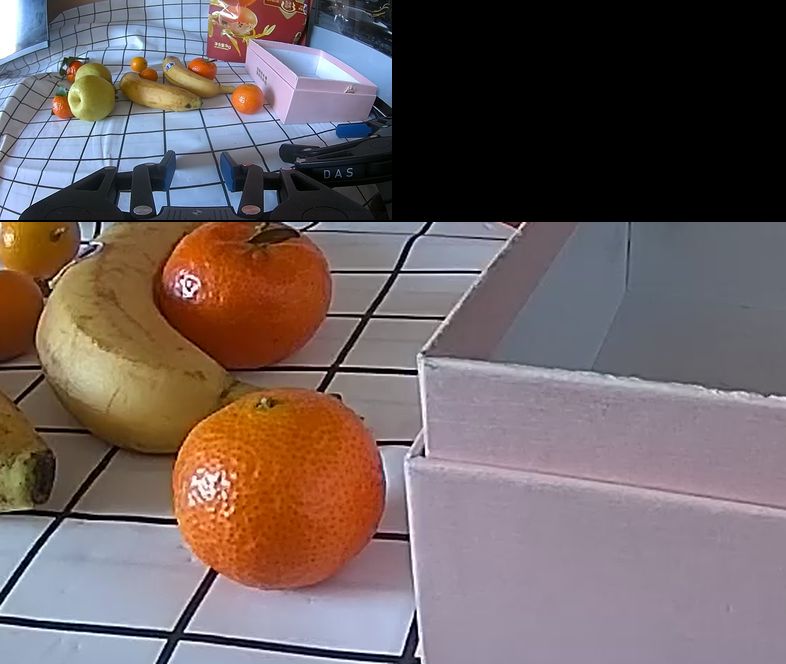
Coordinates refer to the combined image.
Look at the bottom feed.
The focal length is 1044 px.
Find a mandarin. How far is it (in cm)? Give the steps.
Position in the image: (279, 489)
Edge pixels: (278, 389), (278, 589)
Apparent size = 589 − 389 = 200 px
True size ≈ 3.9 cm
Depth = focal length × true size / apparent size = 1044 × 3.9 / 200 = 20.4 cm
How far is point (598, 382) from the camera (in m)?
0.14
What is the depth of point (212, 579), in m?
0.21
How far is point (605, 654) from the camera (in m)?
0.17
